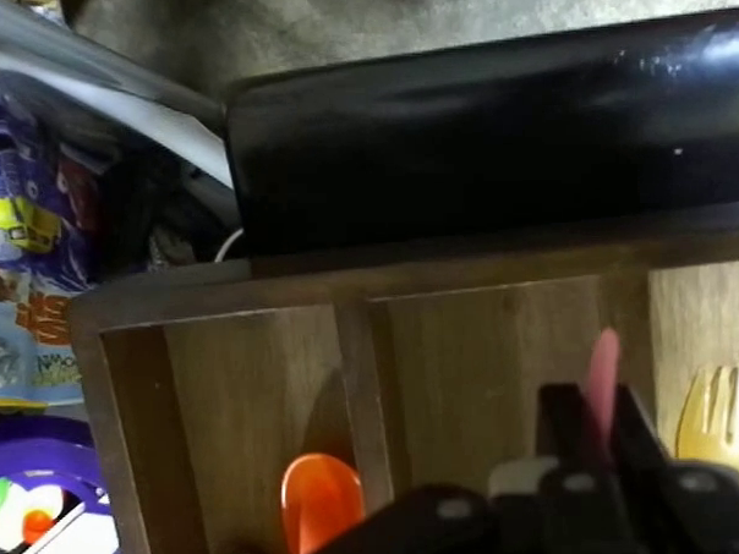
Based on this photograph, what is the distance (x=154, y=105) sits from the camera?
2.231 ft

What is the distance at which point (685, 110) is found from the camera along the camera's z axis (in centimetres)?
25.1

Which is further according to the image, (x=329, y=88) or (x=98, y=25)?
(x=98, y=25)

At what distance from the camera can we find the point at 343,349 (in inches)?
9.00

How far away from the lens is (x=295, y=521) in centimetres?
27.1

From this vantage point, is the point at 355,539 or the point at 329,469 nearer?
the point at 355,539

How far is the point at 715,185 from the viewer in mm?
255

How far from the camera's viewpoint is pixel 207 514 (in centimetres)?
29.2

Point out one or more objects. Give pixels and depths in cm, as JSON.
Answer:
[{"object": "orange spoon", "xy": [322, 500], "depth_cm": 26.6}, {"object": "yellow fork", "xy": [724, 415], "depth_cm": 25.7}]

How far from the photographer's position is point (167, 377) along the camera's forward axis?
0.917ft

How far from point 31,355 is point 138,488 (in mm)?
482

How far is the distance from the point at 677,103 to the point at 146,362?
16.9 cm

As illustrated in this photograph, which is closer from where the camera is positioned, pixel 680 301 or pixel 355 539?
pixel 355 539

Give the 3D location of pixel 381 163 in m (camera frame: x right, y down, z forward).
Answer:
(0.004, -0.033, 0.266)

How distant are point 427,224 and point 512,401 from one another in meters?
0.059

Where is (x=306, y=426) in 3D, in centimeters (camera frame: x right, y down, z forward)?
(-1.9, 4.7, 27.8)

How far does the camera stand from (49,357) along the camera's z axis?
0.705 m

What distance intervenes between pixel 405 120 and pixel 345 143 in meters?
0.019
